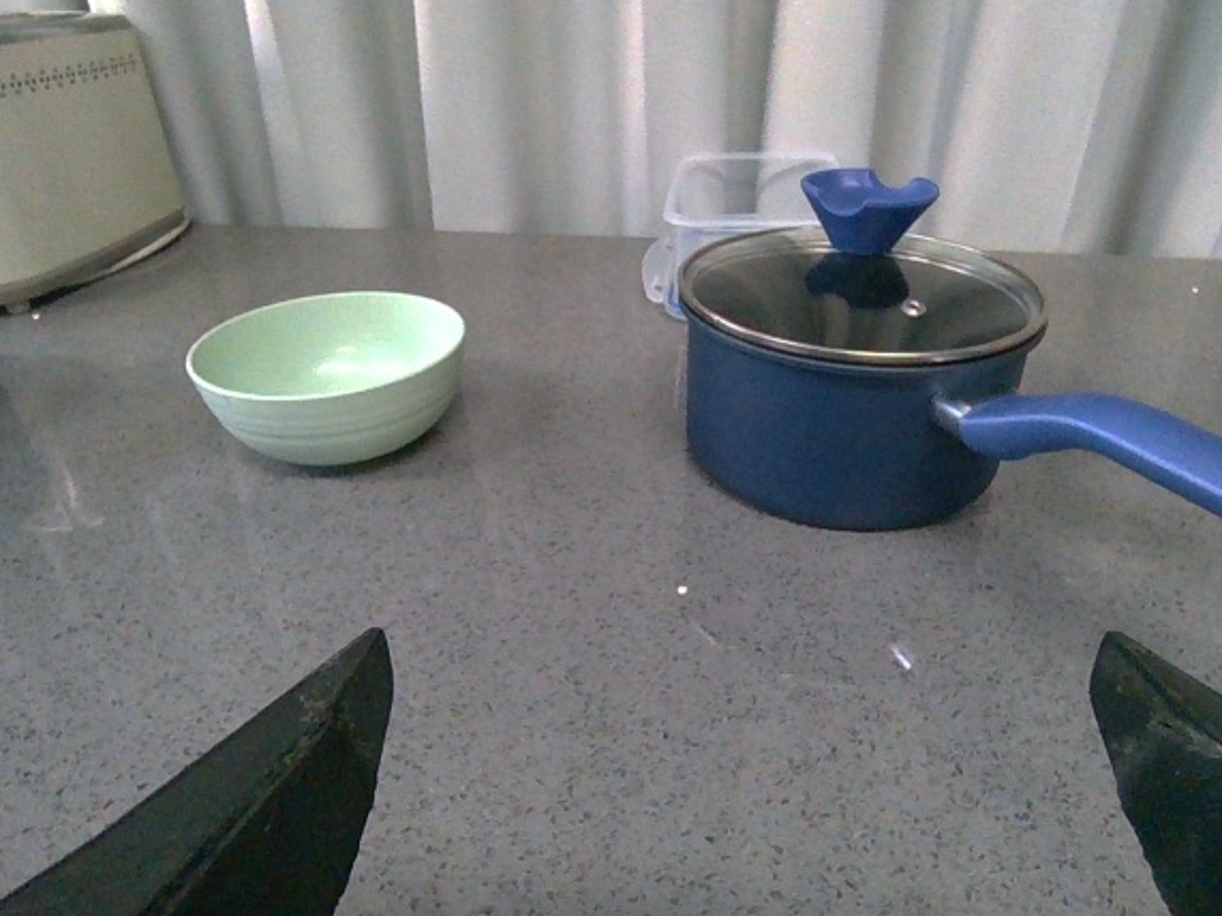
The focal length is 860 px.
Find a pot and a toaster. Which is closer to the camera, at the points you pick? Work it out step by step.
Pot: pixel (857, 403), depth ~ 35.0 cm
Toaster: pixel (71, 168), depth ~ 64.9 cm
Comparison: 35.0 < 64.9
Closer to the camera: pot
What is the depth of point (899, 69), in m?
0.708
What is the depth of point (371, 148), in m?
0.774
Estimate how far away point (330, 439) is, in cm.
39.7
